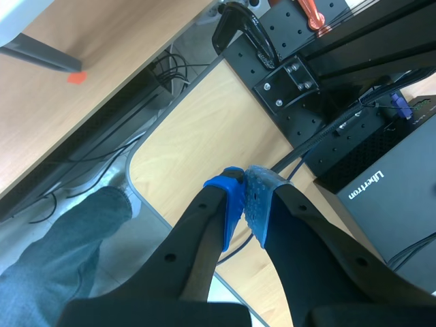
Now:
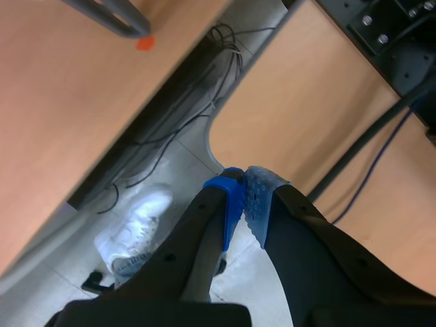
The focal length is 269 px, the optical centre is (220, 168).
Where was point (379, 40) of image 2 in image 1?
[276, 103]
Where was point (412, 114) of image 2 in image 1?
[303, 163]
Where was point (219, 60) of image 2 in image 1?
[160, 91]
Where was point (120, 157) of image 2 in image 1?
[53, 172]
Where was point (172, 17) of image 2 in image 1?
[104, 58]
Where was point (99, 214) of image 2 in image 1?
[31, 224]
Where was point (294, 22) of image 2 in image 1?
[210, 78]
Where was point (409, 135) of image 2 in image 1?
[301, 181]
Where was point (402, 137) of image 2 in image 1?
[296, 182]
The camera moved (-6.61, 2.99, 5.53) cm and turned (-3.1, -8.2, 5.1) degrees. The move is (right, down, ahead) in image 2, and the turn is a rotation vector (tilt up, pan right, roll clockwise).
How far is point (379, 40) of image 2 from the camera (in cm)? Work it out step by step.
In image 1: (276, 103)
Lens distortion: small
Corrected for the turn = (276, 103) rotated by (3.1, 8.2, -5.1) degrees = (312, 78)
Disparity in x = 312 - 379 = -67 px
Pixels from centre = 312 - 220 = 92 px
Depth = (focal length * move right - pixels from centre * move ahead) / disparity = (269 * (-6.61) - 92 * 5.53) / (-67) = (-1778.09 - 508.76) / (-67) = -2286.85 / (-67) = 34.1 cm
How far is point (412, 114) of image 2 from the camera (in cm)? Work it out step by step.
In image 1: (303, 163)
Lens distortion: small
Corrected for the turn = (303, 163) rotated by (3.1, 8.2, -5.1) degrees = (346, 138)
Disparity in x = 346 - 412 = -66 px
Pixels from centre = 346 - 220 = 126 px
Depth = (focal length * move right - pixels from centre * move ahead) / disparity = (269 * (-6.61) - 126 * 5.53) / (-66) = (-1778.09 - 696.78) / (-66) = -2474.87 / (-66) = 37.5 cm
